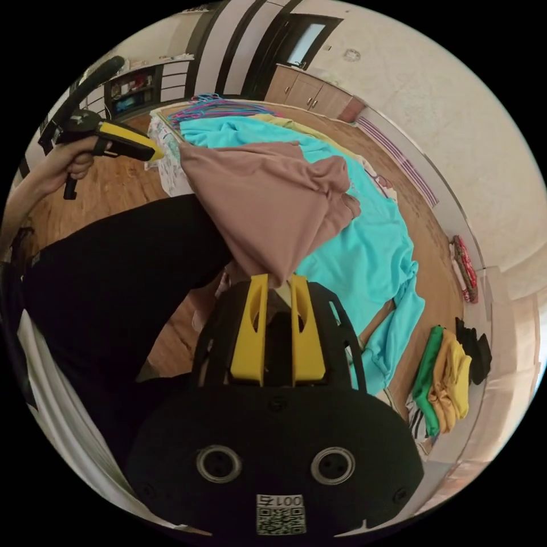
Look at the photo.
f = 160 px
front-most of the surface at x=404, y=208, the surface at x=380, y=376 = The surface at x=380, y=376.
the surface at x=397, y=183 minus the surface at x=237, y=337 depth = 0.744m.
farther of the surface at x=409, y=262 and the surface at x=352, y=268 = The surface at x=409, y=262.
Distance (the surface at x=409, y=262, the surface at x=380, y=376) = 0.348m.
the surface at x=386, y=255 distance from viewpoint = 0.335m.
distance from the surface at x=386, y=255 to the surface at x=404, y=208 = 0.632m.
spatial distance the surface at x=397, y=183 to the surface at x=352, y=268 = 1.120m.
